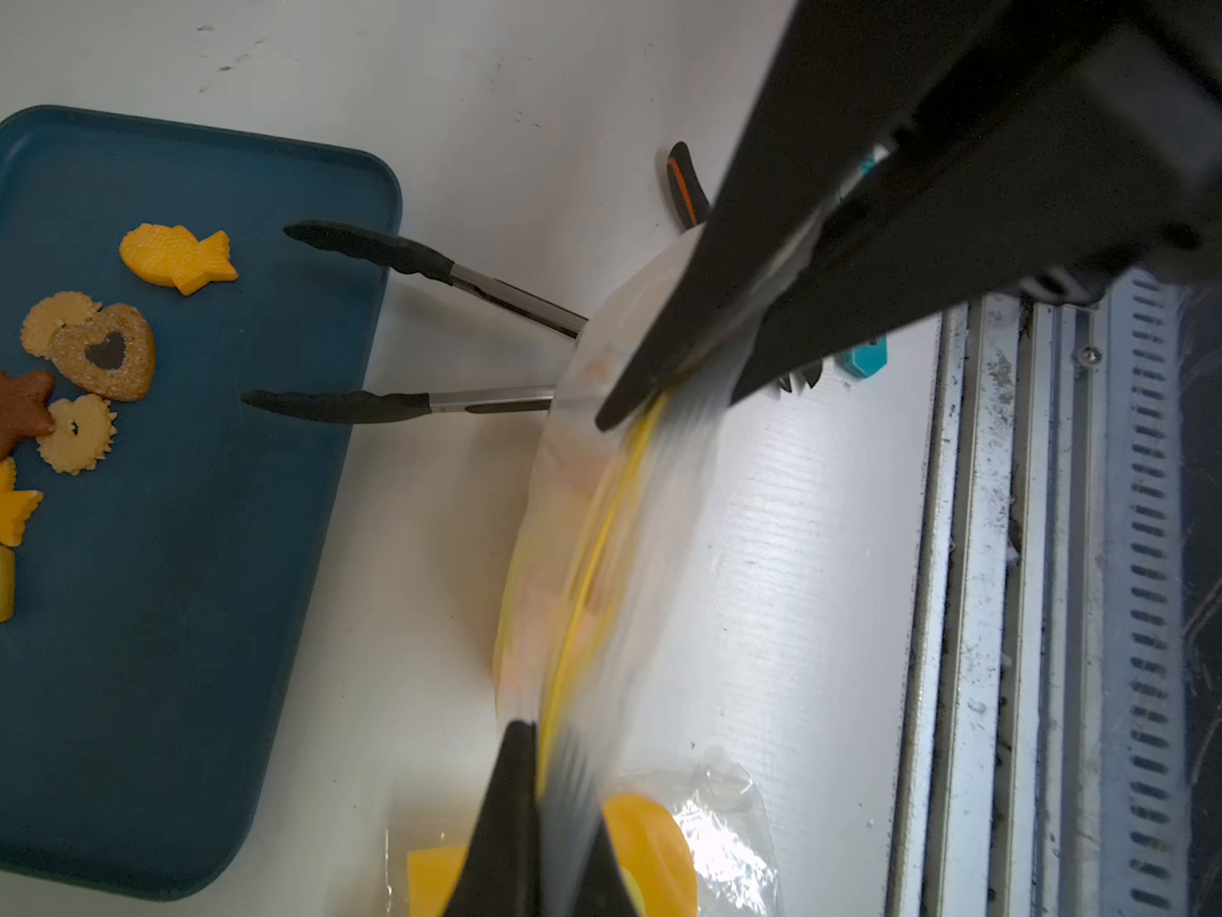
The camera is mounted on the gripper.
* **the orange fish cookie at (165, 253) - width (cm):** 3.5
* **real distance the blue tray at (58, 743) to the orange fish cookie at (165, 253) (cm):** 24.3
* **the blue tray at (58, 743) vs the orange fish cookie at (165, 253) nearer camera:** blue tray
